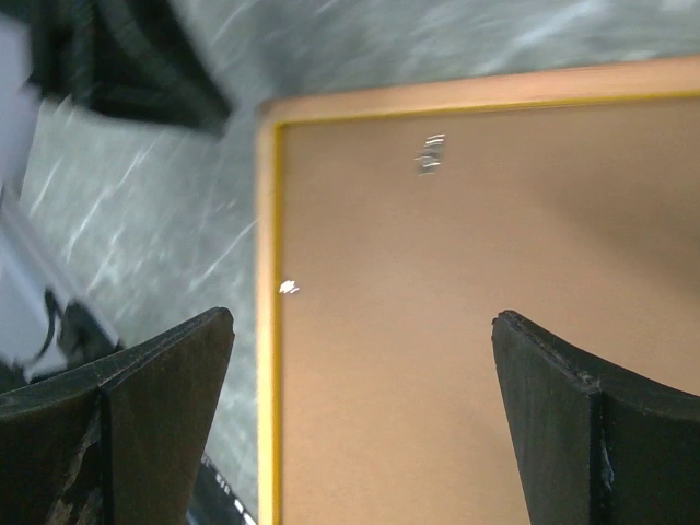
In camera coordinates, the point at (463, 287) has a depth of 0.28 meters.
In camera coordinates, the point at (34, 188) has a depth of 0.57 meters.
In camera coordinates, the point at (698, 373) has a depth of 0.21 meters.
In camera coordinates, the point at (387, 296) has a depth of 0.31 meters.
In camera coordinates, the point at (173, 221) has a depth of 0.43 meters.
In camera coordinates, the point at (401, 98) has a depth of 0.28 meters.
